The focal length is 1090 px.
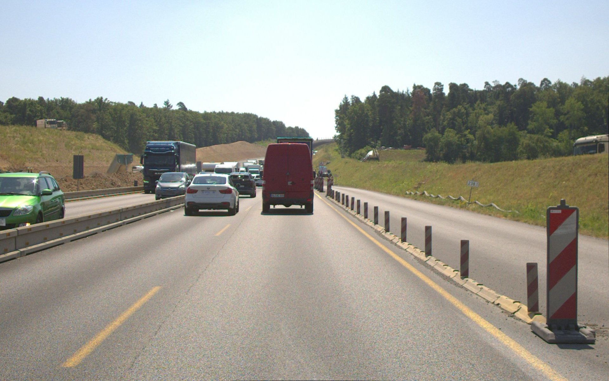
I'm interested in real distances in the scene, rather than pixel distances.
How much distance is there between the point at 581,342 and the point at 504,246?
14055 mm

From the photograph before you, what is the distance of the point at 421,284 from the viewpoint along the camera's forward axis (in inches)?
587

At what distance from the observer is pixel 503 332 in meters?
10.6

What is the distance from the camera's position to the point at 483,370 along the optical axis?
8.53 metres

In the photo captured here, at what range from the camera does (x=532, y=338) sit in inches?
402

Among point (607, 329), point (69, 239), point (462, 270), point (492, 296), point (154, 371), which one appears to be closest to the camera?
point (154, 371)

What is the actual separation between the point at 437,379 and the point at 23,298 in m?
6.63

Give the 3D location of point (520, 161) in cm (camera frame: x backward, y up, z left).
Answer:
(-7393, 172, -1481)

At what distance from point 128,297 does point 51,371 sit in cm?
484

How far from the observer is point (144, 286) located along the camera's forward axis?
48.2 ft

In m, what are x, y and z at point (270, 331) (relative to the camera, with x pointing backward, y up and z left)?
(-10.45, -1.38, 0.31)

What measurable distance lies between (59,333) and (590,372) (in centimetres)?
499

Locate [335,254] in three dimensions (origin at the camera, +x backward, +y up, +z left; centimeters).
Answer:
(-2043, -126, -62)

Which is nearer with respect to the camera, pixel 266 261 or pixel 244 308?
pixel 244 308

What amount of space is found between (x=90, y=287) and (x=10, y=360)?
557 cm

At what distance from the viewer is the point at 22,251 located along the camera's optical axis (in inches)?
745

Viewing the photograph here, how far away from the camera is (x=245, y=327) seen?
35.2 feet

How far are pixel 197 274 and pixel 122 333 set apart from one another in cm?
586

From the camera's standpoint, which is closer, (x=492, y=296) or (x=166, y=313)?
(x=166, y=313)

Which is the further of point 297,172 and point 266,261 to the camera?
point 297,172

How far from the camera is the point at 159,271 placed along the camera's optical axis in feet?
55.0

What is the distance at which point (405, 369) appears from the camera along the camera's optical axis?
8668 millimetres

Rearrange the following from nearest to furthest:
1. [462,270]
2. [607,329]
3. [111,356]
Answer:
1. [111,356]
2. [607,329]
3. [462,270]
